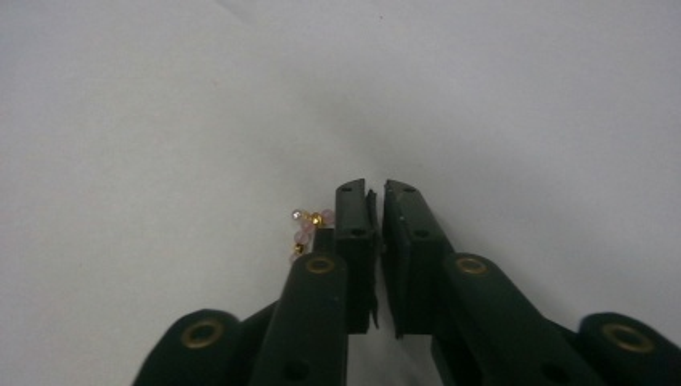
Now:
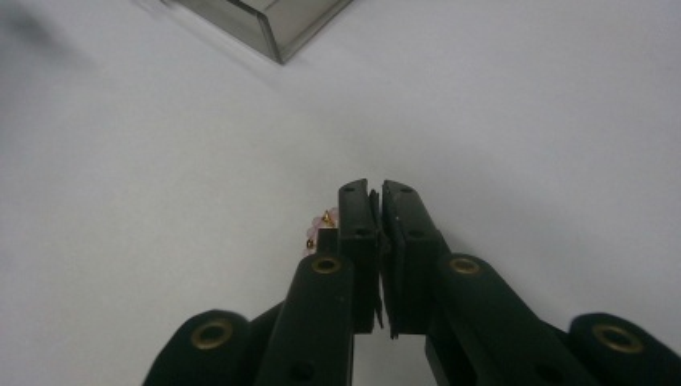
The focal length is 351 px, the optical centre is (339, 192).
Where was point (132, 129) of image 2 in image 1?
[66, 59]
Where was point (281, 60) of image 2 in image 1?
out of view
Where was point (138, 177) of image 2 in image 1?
[70, 117]
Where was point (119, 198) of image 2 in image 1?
[44, 141]
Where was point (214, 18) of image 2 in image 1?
out of view
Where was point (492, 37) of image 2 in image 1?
out of view
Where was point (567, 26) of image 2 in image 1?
out of view
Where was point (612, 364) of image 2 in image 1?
on the gripper
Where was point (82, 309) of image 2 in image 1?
out of view
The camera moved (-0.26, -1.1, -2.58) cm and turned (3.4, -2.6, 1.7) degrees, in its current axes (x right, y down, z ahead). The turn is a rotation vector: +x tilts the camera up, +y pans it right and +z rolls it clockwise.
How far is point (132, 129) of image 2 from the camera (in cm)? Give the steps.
Same point in image 1: (66, 59)
Lens distortion: small
Without the rotation = (66, 59) rotated by (-3.4, 2.6, -1.7) degrees = (92, 94)
Shift in x = 92 − 132 = -40 px
Pixels from centre = 92 − 339 = -247 px
Depth = (focal length × move right − pixels from centre × move ahead) ÷ shift = (351 × (-0.26) − (-247) × (-2.58)) ÷ (-40) = (-91.26 − 637.26) ÷ (-40) = -728.52 ÷ (-40) = 18.2 cm
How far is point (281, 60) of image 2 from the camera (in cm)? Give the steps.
Same point in image 1: out of view, so can't triangulate
Depth ≈ 18.9 cm
